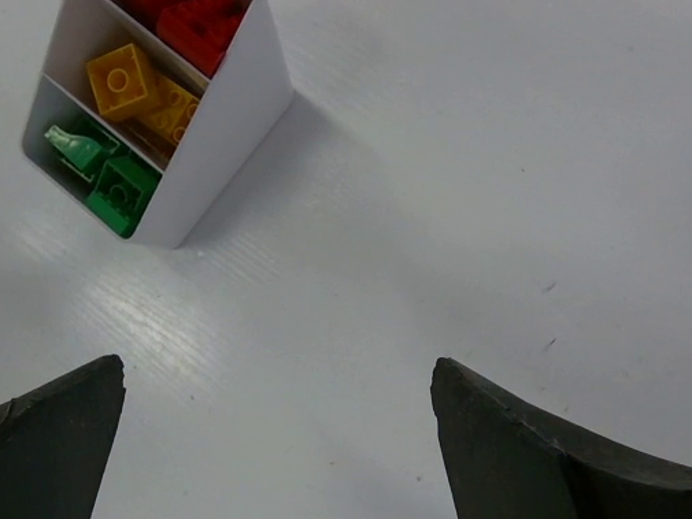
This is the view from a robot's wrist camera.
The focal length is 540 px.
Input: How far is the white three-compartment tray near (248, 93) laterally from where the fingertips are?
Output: Roughly 0.022 m to the left for the white three-compartment tray.
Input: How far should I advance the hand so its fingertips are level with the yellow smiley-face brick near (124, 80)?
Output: 0.221 m or so.
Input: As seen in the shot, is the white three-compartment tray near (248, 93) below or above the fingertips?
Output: In the shot, the white three-compartment tray near (248, 93) is above the fingertips.
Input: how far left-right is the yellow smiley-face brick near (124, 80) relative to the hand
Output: 0.097 m to the left, approximately.
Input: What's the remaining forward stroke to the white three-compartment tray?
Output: The white three-compartment tray: 0.199 m.
